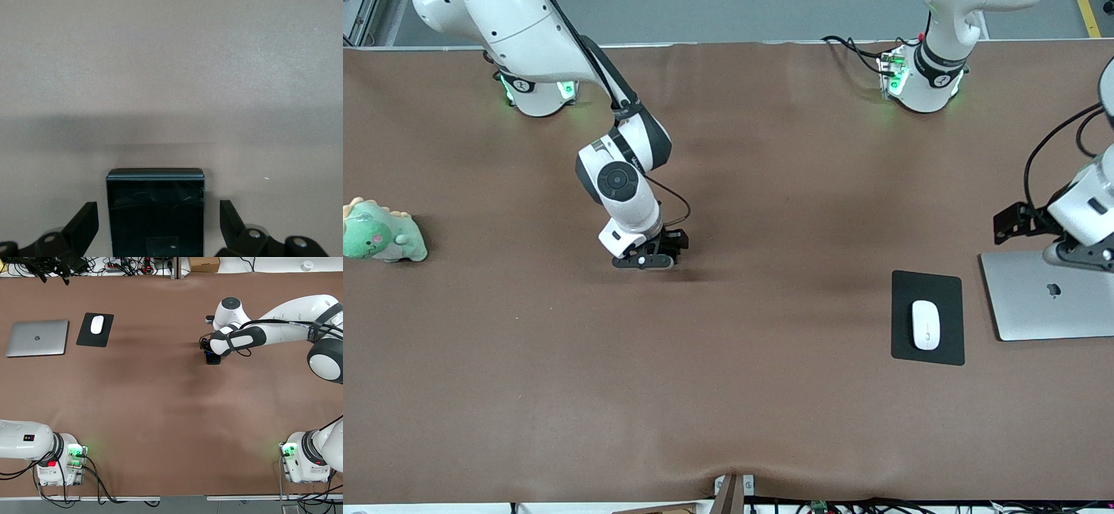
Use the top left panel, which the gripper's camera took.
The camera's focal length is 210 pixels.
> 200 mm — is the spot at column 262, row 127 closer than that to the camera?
Yes
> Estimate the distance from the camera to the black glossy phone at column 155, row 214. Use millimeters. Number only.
147
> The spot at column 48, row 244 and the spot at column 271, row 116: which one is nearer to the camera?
spot at column 48, row 244
